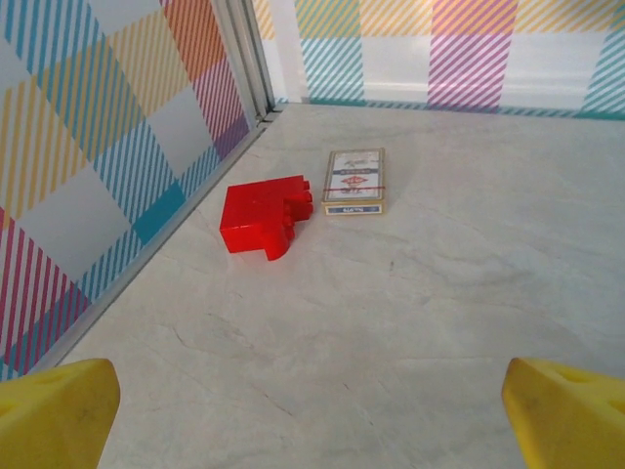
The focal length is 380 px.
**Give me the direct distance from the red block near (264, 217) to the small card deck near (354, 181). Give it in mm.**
Taking depth into account, the red block near (264, 217) and the small card deck near (354, 181) are 99mm apart.

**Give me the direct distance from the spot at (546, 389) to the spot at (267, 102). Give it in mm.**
Taking depth into account, the spot at (546, 389) and the spot at (267, 102) are 585mm apart.

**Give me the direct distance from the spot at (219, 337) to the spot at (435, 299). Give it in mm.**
Taking depth into account, the spot at (219, 337) and the spot at (435, 299) are 168mm apart.

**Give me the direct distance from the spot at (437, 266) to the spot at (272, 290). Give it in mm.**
Taking depth into account, the spot at (437, 266) and the spot at (272, 290) are 137mm apart.

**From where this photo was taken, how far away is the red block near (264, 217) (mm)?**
The distance from the camera to the red block near (264, 217) is 339mm.

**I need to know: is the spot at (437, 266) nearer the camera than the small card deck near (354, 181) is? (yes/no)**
yes

